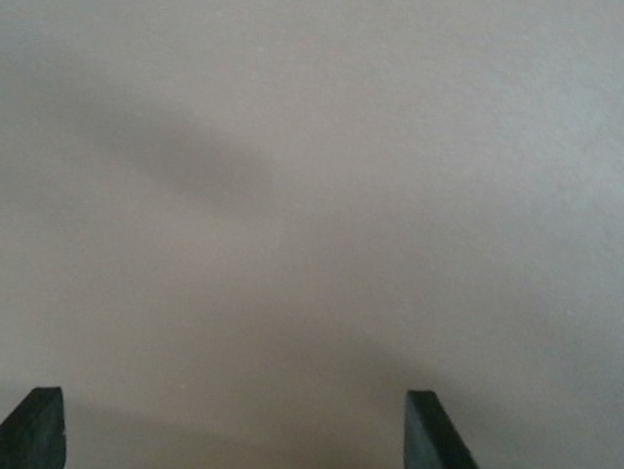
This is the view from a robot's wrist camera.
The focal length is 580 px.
In the real scene, point column 135, row 306 and point column 429, row 348 are separated by 17.5 cm, point to point.
In camera coordinates, point column 429, row 348 has a depth of 34.4 cm.
By my estimate, point column 90, row 130 is 31.0 cm from the camera.
The camera is separated from point column 350, row 165 by 31.2 cm.
